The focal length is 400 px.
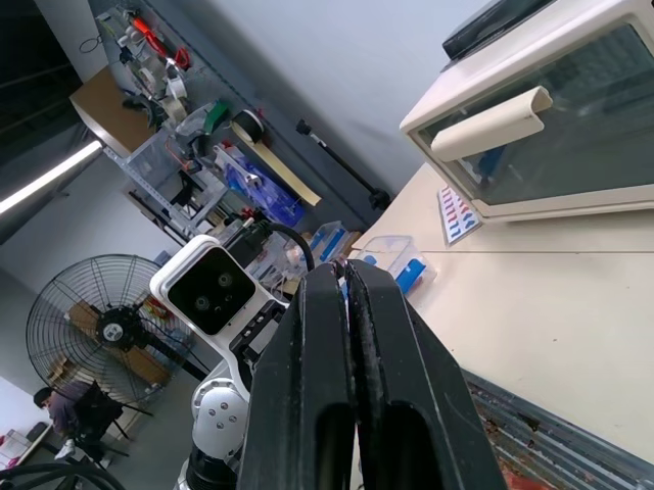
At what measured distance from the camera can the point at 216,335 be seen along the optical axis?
0.239 metres

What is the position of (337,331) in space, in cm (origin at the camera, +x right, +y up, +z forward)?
(0.3, -1.5, 6.8)

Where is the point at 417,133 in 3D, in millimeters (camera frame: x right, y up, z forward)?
(113, 130, 476)

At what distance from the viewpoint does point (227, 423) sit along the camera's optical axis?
297mm

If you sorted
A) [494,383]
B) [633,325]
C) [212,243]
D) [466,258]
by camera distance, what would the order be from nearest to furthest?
1. [212,243]
2. [633,325]
3. [494,383]
4. [466,258]

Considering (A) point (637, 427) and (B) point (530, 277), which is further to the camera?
(B) point (530, 277)

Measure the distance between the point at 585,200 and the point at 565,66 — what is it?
138 mm

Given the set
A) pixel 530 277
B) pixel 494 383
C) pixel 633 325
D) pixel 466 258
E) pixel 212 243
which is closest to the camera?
pixel 212 243

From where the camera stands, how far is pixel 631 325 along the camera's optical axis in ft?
0.993

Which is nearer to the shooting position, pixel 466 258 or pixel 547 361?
pixel 547 361

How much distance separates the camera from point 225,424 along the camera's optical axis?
11.71 inches

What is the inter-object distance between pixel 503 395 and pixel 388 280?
1.014 feet

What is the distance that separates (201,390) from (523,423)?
0.245m

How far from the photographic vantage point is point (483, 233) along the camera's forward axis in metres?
0.563

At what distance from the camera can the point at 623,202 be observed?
35.0 cm

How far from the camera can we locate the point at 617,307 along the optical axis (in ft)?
1.063

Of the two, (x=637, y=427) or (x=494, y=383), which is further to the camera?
(x=494, y=383)

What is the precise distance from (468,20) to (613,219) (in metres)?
0.276

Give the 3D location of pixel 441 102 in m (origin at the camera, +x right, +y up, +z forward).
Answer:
(0.126, 0.147, 0.420)

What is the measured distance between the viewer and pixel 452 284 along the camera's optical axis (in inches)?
21.21

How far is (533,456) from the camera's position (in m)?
0.276

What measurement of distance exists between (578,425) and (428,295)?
0.966 ft

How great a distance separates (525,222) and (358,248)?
1.714 ft
